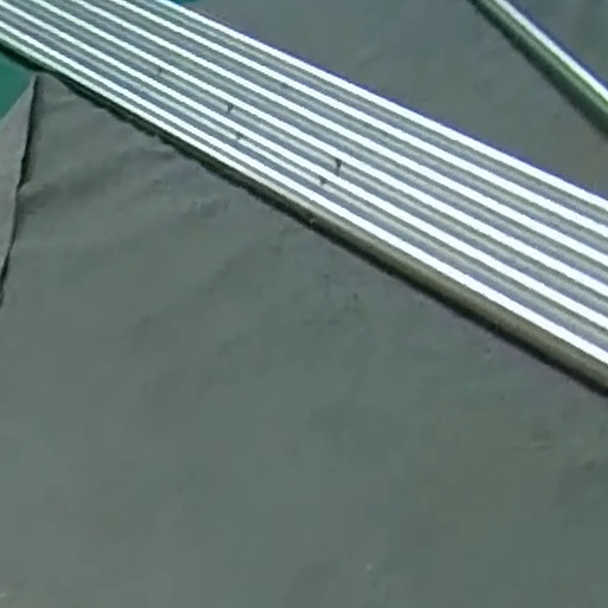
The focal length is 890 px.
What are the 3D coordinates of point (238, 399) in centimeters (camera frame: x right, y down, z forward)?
(-1.4, 2.0, 18.6)

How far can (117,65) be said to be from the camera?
0.26 meters

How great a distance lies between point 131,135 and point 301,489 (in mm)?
119

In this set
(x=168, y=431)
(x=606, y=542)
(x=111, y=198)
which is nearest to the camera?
(x=606, y=542)

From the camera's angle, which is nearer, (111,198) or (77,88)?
(111,198)

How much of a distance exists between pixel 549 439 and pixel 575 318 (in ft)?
0.09

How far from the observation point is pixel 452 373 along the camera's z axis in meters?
0.19

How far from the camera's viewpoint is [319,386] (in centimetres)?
18.7

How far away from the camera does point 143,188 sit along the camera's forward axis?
230mm

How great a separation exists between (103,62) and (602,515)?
185mm

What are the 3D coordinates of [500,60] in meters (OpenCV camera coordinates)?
(0.058, -0.072, 0.256)

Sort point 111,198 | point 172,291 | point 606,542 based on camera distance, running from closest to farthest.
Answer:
point 606,542, point 172,291, point 111,198

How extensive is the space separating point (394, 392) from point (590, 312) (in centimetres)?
4.5

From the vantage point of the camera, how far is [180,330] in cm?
19.9

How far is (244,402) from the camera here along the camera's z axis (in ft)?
0.61

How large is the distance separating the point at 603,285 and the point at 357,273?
5.5 cm

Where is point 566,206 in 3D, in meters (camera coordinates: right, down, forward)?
(0.061, -0.023, 0.204)

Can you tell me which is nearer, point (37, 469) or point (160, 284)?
point (37, 469)

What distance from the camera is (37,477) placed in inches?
6.88

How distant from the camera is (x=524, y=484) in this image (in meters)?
0.17

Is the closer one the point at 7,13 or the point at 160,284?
the point at 160,284

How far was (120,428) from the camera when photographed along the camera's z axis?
182mm

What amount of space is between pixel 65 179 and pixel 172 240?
3.8 cm
